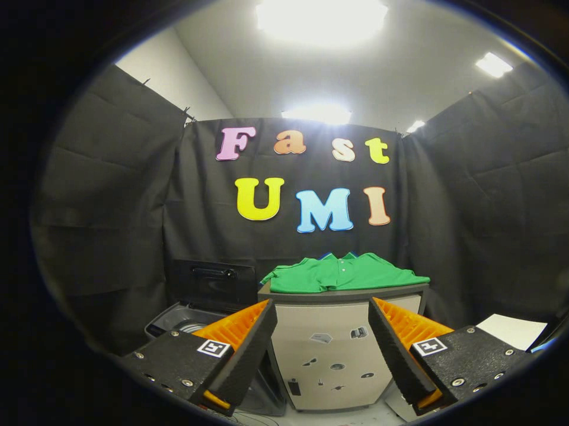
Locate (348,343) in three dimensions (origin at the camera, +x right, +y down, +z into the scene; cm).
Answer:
(12.9, 35.0, 33.6)

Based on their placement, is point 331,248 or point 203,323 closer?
point 203,323

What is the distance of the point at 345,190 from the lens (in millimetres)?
1209

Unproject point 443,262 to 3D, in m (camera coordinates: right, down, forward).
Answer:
(0.861, 0.321, 0.778)

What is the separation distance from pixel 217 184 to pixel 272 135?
584 millimetres

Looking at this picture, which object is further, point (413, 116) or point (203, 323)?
point (413, 116)

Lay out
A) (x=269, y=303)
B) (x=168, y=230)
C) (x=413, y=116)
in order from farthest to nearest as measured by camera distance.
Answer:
(x=413, y=116) > (x=168, y=230) > (x=269, y=303)

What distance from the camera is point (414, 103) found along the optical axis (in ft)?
6.518

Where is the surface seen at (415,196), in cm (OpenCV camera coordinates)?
(84.6, -13.9, 106.5)

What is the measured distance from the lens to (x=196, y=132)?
1306mm

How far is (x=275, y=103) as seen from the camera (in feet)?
8.454

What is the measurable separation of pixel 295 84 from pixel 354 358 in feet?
9.965

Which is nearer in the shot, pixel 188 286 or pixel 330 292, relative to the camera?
pixel 330 292

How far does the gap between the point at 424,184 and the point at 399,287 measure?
100.7 cm

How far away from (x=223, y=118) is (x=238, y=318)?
3028 millimetres

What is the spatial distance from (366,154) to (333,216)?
1.999 feet

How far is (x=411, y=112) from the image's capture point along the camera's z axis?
7.260ft

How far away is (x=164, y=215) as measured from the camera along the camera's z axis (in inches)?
42.23

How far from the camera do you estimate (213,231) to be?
3.890 feet

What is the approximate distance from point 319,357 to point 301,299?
0.204 meters

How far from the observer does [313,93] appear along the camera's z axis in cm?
227.7

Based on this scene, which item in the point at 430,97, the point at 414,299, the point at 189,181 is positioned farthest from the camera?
the point at 430,97

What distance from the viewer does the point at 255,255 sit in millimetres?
1178
